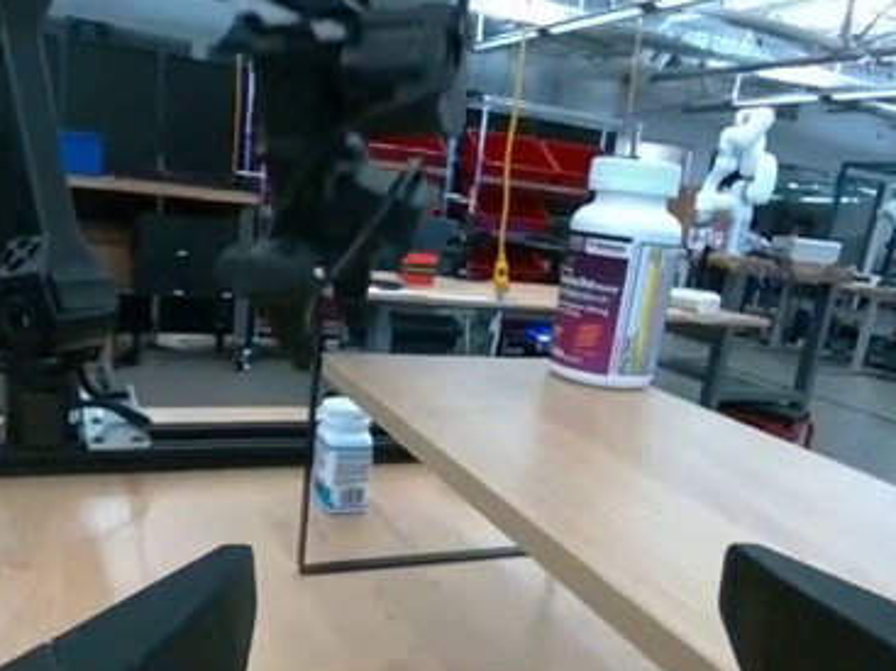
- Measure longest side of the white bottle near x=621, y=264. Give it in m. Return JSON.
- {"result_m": 0.127}
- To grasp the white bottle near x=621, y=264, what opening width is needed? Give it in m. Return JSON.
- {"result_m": 0.065}
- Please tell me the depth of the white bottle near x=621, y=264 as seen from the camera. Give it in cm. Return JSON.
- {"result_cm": 45.0}
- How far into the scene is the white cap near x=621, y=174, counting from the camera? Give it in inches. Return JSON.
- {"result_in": 17.7}
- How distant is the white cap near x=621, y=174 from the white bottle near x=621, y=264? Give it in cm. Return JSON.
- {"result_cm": 5.1}
